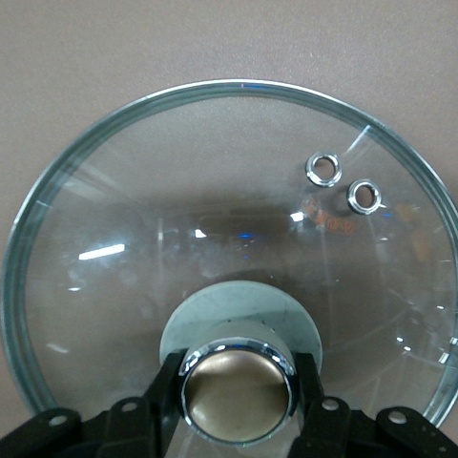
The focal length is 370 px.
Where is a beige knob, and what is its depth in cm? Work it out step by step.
Pixel: (237, 393)
Edge pixels: (186, 406), (286, 386)
Size in pixels = √((286 - 186)² + (406 - 386)²) = 102 px
Real size ≈ 3.7 cm
Distance = focal length · real size / size in pixels = 370 · 3.7 / 102 = 13.4 cm
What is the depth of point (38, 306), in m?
0.187
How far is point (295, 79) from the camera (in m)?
0.170
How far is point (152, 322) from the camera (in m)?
0.190
